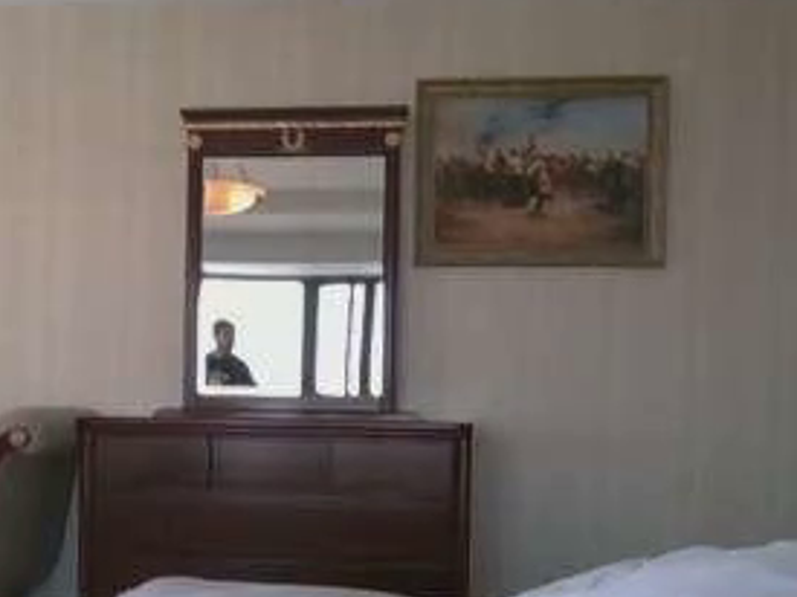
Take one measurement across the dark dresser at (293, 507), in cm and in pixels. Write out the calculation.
Actual size ≈ 113.7 cm
Endpoints: (82, 507), (468, 507)
Size in pixels = 468 - 82 = 386 px
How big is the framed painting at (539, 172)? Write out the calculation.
Actual size ≈ 79.9 cm
Endpoints: (415, 172), (665, 172)
Size in pixels = 665 - 415 = 250 px
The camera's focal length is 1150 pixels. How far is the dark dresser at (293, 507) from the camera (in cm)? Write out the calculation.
Distance = focal length · actual size / size in pixels = 1150 · 113.7 / 386 = 338.7 cm
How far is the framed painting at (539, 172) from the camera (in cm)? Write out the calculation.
Distance = focal length · actual size / size in pixels = 1150 · 79.9 / 250 = 367.5 cm
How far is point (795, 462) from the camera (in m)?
3.641
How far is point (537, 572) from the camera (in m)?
3.725
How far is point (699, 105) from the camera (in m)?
3.650
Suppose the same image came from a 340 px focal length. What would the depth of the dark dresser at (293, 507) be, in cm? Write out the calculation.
Distance = focal length · actual size / size in pixels = 340 · 113.7 / 386 = 100.2 cm
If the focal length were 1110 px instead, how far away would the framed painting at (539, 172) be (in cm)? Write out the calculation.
Distance = focal length · actual size / size in pixels = 1110 · 79.9 / 250 = 354.8 cm
